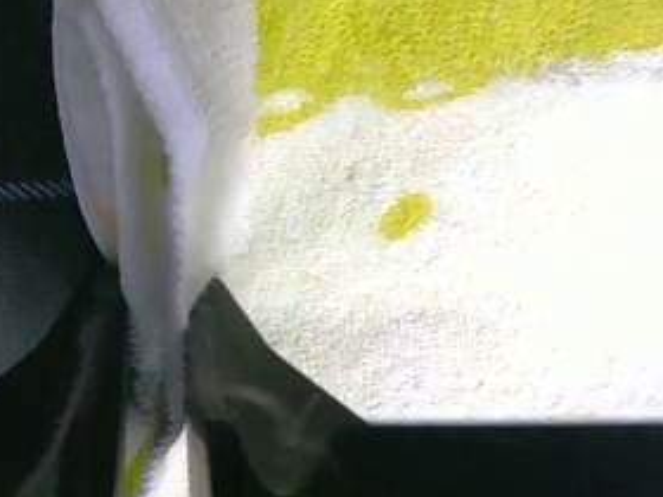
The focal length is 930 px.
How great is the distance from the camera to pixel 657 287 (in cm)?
19.6

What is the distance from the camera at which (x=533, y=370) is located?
197 millimetres

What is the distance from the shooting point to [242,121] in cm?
11.8

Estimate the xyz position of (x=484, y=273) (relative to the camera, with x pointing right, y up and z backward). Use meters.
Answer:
(0.026, -0.004, -0.172)

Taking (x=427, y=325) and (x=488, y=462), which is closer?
(x=488, y=462)

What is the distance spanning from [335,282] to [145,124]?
59 mm

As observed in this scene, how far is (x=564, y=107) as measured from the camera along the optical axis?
0.478 ft

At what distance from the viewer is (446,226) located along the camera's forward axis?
15.8 centimetres

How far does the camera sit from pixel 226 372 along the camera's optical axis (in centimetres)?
10.1

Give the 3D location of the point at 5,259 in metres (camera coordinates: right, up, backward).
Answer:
(-0.049, -0.002, -0.136)

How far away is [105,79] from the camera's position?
4.19 inches

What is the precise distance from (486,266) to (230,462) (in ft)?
0.33

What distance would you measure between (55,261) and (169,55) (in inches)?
1.96

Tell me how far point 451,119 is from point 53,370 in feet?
0.23

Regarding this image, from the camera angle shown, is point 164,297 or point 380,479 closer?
point 380,479

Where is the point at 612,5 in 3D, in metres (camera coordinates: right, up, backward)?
(0.039, 0.034, -0.135)

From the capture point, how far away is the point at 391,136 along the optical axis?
138 millimetres

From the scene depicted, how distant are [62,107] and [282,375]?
4.8 centimetres

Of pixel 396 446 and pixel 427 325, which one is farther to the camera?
pixel 427 325

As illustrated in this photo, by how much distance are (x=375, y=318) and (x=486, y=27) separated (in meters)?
0.06

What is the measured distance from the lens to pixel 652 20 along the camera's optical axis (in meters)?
0.14

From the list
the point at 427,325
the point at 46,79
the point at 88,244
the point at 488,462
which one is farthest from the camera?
the point at 427,325

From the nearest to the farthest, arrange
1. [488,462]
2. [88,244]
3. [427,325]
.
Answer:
[488,462]
[88,244]
[427,325]
